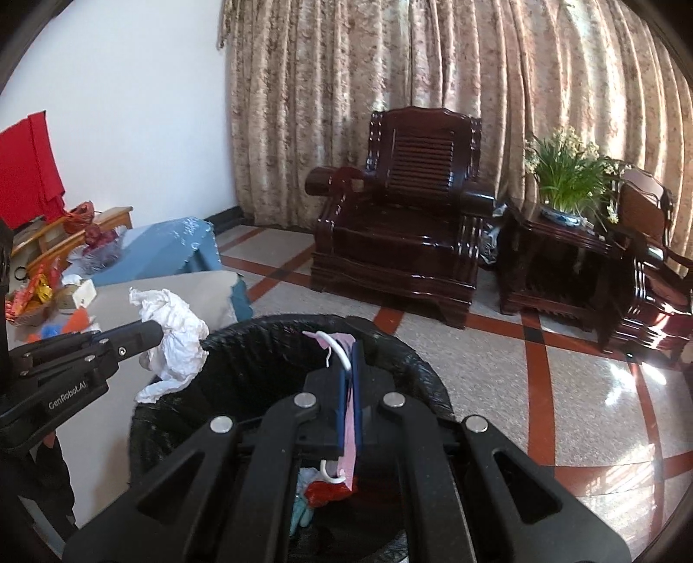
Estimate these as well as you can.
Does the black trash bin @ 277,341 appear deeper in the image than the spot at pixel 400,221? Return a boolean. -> False
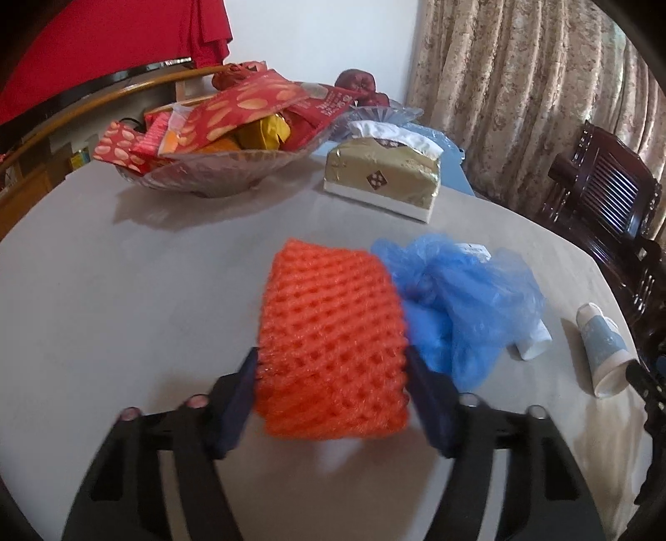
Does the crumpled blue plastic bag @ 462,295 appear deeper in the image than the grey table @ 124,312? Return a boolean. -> False
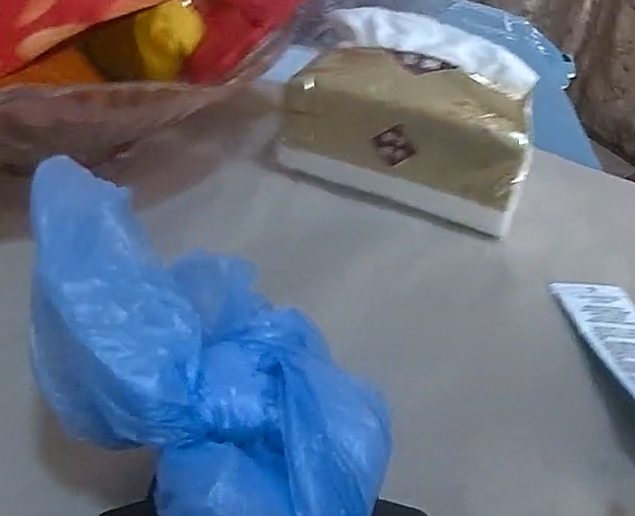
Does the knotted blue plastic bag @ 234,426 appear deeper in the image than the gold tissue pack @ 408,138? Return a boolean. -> False
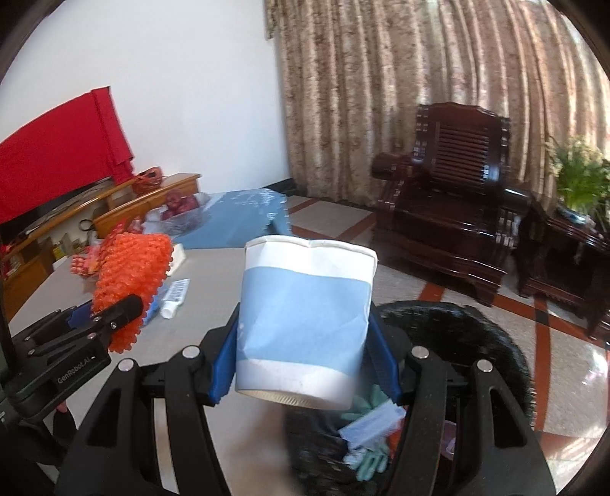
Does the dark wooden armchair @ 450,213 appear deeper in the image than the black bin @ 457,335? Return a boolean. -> True
